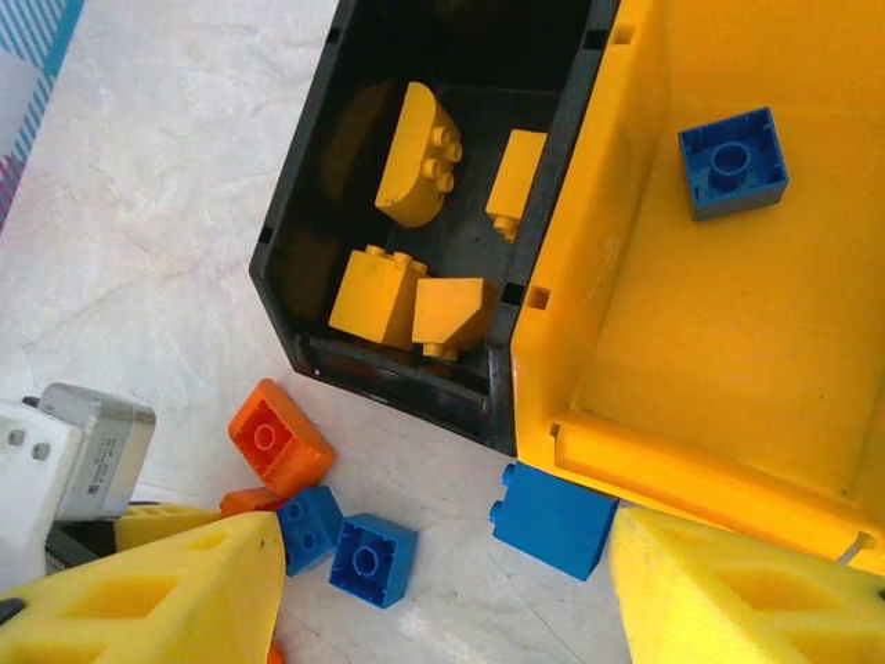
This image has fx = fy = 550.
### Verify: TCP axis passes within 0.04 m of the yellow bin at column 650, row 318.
No.

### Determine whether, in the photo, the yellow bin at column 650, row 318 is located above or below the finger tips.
Above.

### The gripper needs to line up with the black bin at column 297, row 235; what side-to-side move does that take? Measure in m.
Left 0.061 m.

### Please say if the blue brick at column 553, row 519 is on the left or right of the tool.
Right.

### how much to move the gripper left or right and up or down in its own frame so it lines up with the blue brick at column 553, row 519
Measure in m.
Right 0.042 m, down 0.080 m.

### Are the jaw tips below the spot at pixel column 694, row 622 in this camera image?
No.

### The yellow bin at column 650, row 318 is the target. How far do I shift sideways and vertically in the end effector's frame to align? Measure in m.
Right 0.087 m, down 0.021 m.

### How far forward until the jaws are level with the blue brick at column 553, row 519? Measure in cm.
8.5 cm.

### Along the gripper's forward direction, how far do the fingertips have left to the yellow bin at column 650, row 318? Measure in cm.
13.7 cm.

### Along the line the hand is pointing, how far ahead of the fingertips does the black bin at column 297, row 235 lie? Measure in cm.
15.9 cm.

